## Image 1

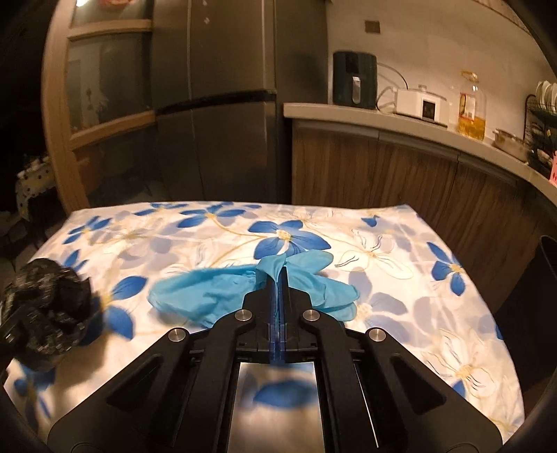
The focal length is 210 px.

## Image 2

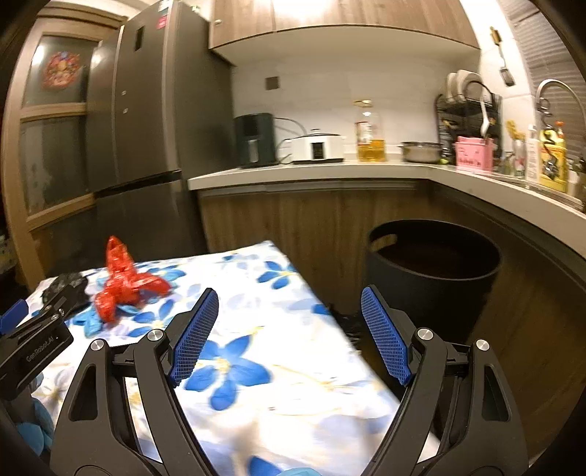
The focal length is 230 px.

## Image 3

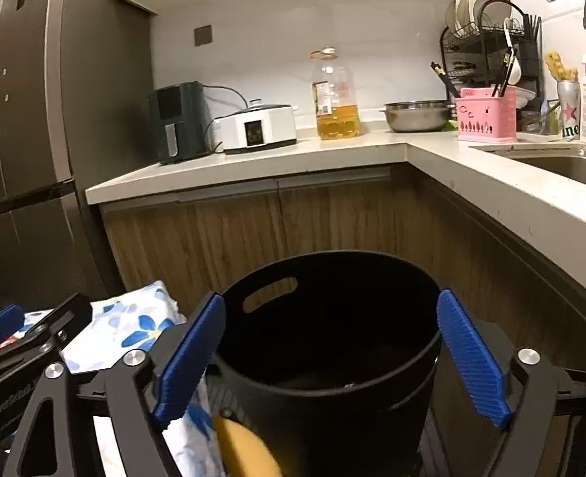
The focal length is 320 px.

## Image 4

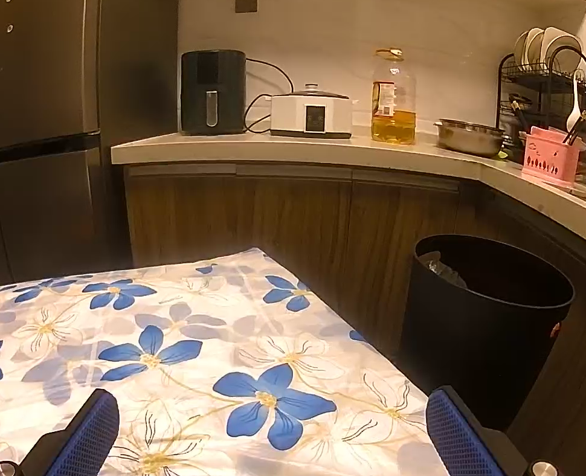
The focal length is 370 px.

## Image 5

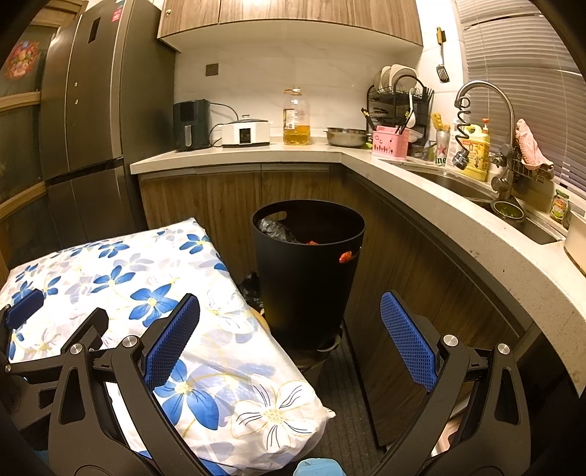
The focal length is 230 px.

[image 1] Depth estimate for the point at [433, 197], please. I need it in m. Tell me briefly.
0.58 m or so.
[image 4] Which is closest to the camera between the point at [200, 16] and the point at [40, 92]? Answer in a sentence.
The point at [40, 92] is in front.
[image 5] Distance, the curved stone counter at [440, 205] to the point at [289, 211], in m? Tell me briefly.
Somewhere around 0.34 m.
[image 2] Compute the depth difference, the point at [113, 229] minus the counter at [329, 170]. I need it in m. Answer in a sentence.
The gap is 0.16 m.
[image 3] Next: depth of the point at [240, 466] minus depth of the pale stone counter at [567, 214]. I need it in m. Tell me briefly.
Estimated 0.17 m.
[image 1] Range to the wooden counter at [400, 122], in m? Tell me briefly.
About 0.52 m.
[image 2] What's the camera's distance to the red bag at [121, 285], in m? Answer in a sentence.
The red bag at [121, 285] sits about 0.26 m away.
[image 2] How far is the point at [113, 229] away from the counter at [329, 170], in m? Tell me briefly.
Roughly 1.12 m in a straight line.
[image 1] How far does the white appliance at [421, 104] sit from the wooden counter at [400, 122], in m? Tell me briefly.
Looks like 0.28 m.
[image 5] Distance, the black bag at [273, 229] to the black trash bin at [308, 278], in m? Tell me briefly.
Around 0.12 m, point to point.
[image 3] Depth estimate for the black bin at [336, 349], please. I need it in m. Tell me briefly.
Looks like 0.41 m.
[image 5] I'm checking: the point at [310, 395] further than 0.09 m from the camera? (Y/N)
Y
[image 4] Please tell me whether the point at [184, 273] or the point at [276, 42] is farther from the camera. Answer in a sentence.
The point at [276, 42] is farther.
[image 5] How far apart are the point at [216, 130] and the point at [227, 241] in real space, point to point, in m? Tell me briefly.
About 0.73 m.
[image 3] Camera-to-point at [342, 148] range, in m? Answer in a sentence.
The camera is 0.73 m from the point at [342, 148].
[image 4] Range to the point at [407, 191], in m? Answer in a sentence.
Its depth is about 0.94 m.
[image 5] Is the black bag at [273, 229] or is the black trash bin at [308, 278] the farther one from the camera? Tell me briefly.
The black bag, I'd say.
